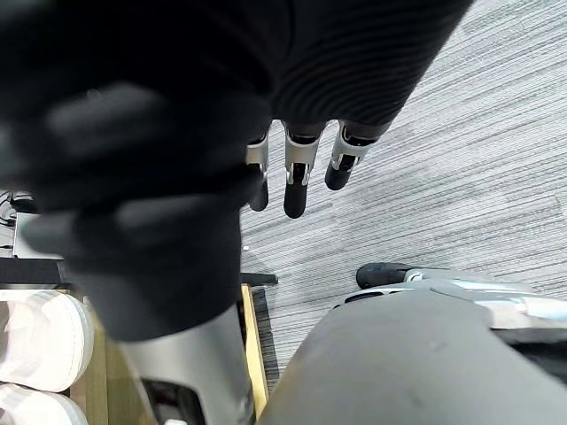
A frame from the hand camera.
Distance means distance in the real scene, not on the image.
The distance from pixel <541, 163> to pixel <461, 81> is 8.4in.
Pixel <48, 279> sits 10.1in from the camera.
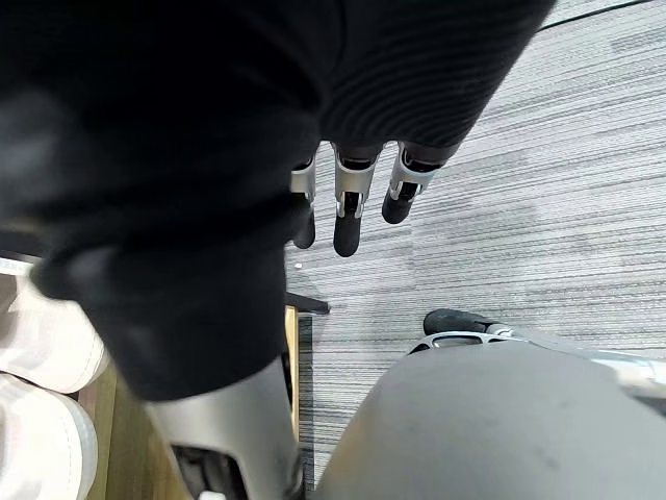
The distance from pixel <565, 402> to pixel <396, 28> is 4.0in.
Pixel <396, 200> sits 6.5in from the camera.
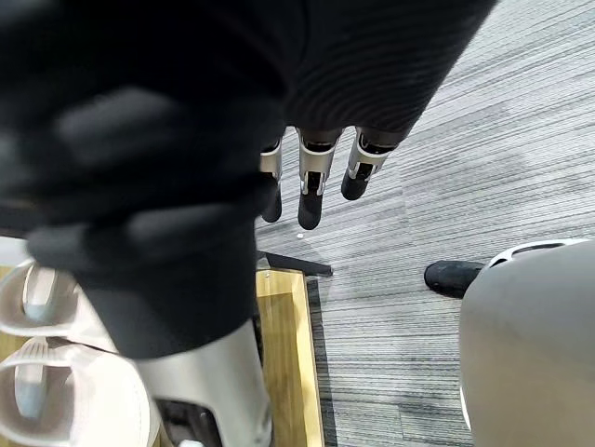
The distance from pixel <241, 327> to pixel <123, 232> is 1.2in.
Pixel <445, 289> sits 19.6in from the camera.
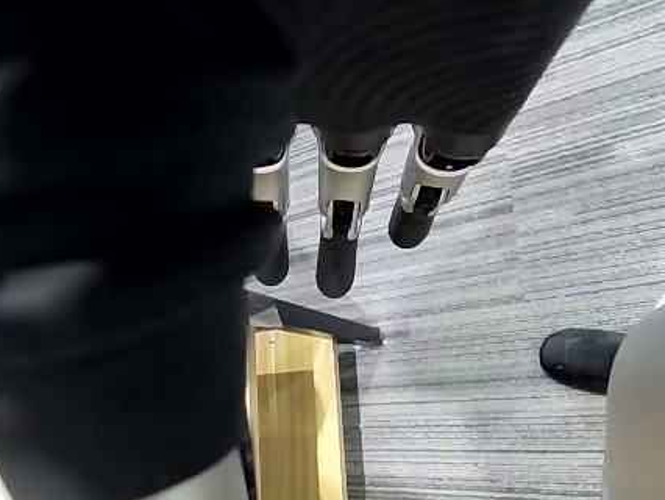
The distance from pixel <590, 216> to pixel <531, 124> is 5.3in.
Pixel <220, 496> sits 2.3in from the camera.
